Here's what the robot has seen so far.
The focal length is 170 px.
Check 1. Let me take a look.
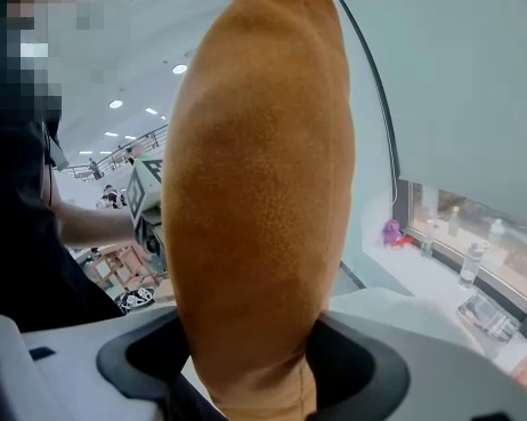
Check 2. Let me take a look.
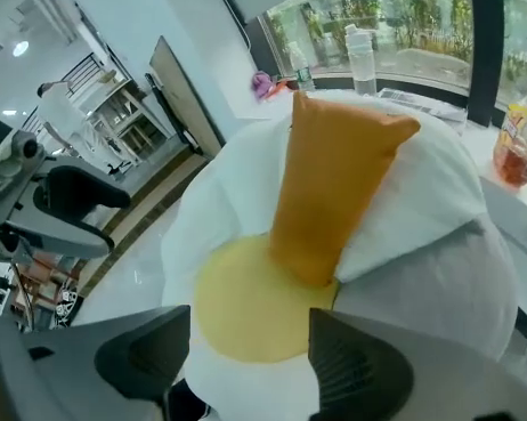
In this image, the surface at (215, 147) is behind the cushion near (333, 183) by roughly 111.9 centimetres.
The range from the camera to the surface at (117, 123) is 142.8 centimetres.
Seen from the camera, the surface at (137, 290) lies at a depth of 95.6 centimetres.
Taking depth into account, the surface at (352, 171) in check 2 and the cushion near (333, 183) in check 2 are 3.3 centimetres apart.
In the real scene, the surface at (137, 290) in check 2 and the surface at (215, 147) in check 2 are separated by 125.5 centimetres, point to point.
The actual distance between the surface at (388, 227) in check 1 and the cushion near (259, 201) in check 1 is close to 122.5 centimetres.
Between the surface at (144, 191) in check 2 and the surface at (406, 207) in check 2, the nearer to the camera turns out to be the surface at (406, 207) in check 2.
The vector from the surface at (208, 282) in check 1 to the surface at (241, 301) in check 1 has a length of 1.7 centimetres.
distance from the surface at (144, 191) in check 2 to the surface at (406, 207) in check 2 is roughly 186.3 centimetres
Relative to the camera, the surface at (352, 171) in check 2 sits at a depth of 22.3 centimetres.
